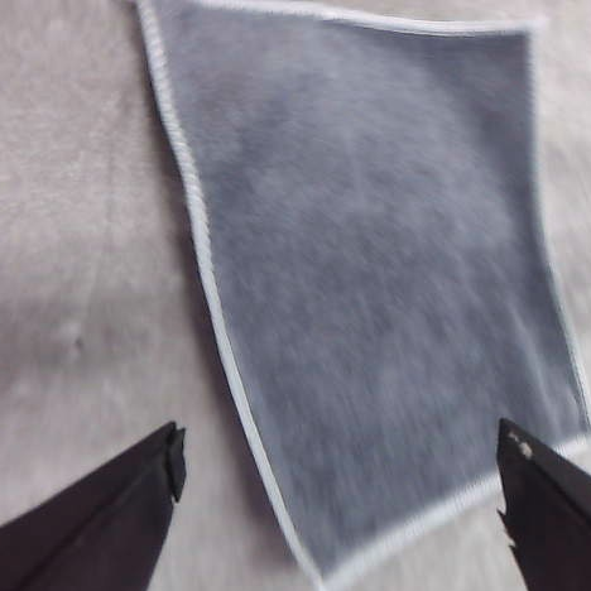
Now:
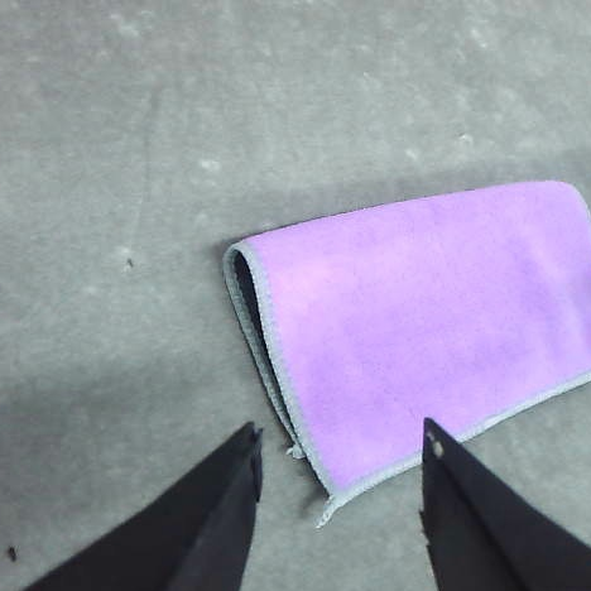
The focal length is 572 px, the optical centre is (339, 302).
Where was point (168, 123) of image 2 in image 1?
[143, 140]
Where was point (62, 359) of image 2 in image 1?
out of view
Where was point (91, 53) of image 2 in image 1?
[42, 22]
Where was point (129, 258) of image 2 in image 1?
[78, 338]
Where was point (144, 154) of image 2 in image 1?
[108, 184]
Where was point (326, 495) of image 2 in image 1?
out of view
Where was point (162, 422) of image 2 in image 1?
hidden
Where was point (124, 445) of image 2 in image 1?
out of view
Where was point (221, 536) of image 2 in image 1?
on the gripper
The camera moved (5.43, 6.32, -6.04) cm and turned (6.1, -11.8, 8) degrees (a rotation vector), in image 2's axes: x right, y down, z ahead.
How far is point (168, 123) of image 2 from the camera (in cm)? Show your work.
In image 1: (143, 140)
Lens distortion: small
With the camera's turn undone = (143, 140) rotated by (-6.1, 11.8, -8) degrees = (255, 229)
Parallax in y = 229 - 123 = 106 px
Pixels from centre = 229 - 302 = -73 px
Depth = (focal length * move down - pixels from centre * move ahead) / parallax = (572 * 6.32 - (-73) * (-6.04)) / 106 = (3615.04 - 440.92) / 106 = 3174.12 / 106 = 29.9 cm
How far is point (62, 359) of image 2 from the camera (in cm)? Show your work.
In image 1: out of view, so can't triangulate
Estimated depth ~ 24.0 cm
